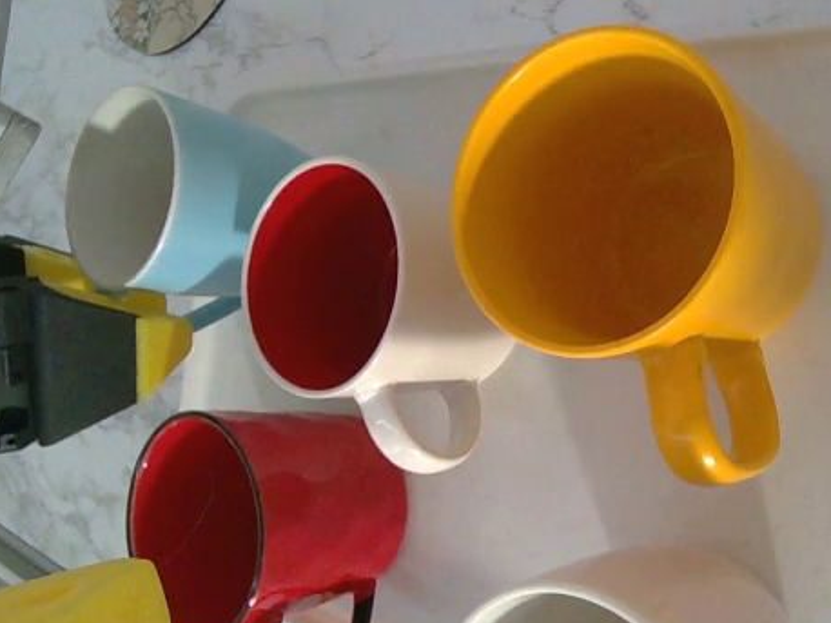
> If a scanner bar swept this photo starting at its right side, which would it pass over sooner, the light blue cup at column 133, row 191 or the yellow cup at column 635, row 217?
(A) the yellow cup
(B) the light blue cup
(A)
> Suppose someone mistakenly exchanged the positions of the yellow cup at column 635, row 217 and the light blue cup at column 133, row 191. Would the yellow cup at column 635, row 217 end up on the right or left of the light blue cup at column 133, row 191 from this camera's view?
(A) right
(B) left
(B)
